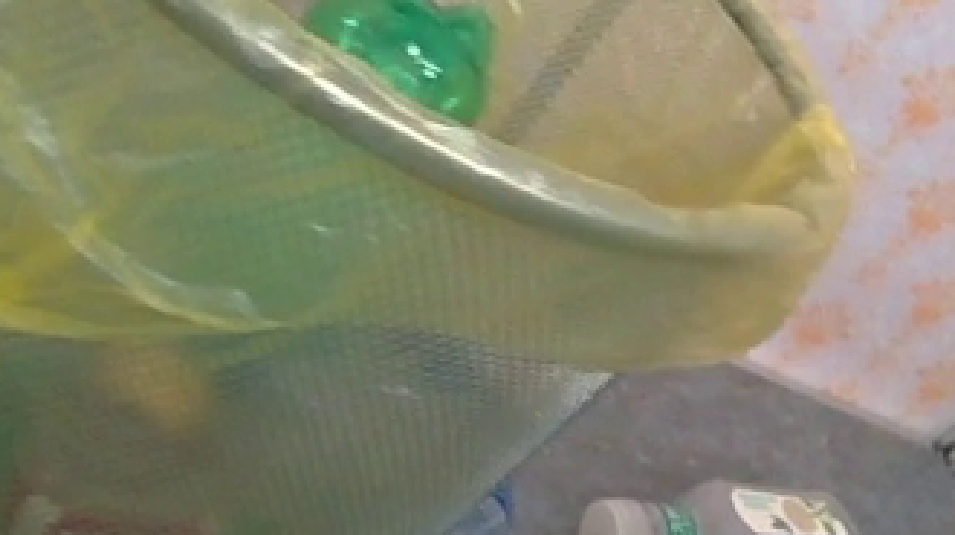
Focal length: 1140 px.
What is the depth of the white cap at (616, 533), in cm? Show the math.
True span ≈ 4.2 cm
Edges: (580, 533), (661, 533)
Span in the image = 661 - 580 = 81 px
Distance from the camera = focal length × true span / span in the image = 1140 × 4.2 / 81 = 59.1 cm
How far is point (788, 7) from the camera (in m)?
0.683
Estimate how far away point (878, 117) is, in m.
0.748
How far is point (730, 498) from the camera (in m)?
0.607
